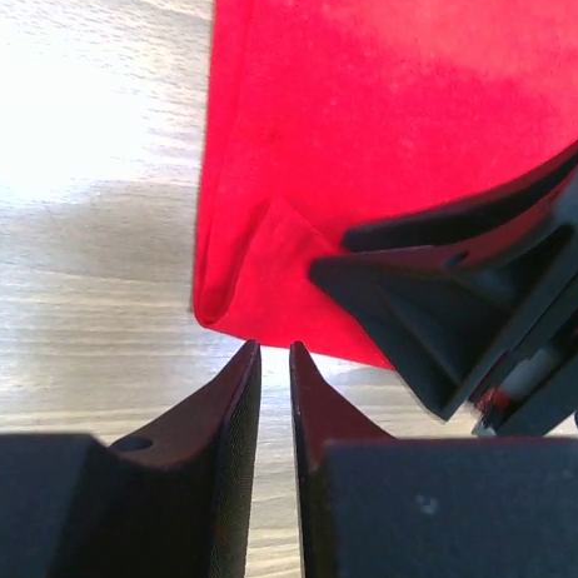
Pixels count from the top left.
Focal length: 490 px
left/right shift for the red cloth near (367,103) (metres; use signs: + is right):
0.039
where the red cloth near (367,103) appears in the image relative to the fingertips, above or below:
above
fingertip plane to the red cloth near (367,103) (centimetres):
12.1
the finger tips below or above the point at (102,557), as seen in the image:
above
